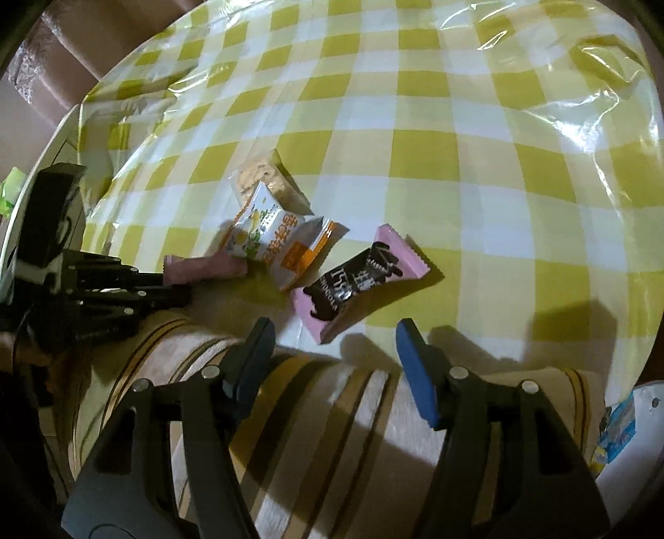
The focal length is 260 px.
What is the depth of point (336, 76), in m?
0.256
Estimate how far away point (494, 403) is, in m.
0.062
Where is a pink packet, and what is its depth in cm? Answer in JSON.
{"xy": [390, 259], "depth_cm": 14.5}
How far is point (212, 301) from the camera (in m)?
0.191
